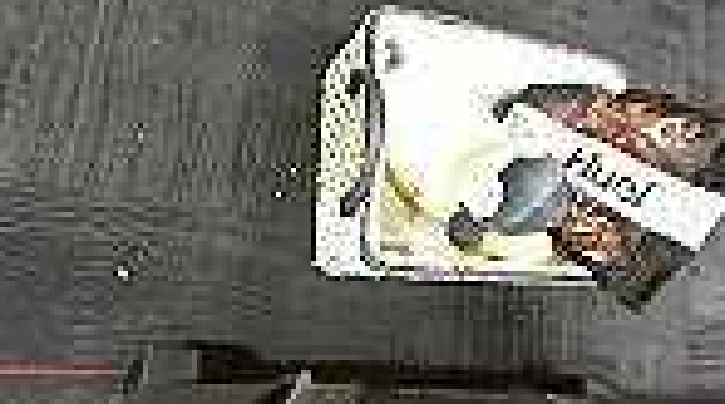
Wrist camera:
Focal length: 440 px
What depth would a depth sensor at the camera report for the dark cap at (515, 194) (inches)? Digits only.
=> 16.8
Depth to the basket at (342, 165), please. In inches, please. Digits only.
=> 20.3
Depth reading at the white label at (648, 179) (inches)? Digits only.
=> 20.1
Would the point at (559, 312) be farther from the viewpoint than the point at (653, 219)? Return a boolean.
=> True
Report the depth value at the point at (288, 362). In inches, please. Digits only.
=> 22.1
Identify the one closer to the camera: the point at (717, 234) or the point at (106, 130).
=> point at (106, 130)
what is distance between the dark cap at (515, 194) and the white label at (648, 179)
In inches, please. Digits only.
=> 7.9
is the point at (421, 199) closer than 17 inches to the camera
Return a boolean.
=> False
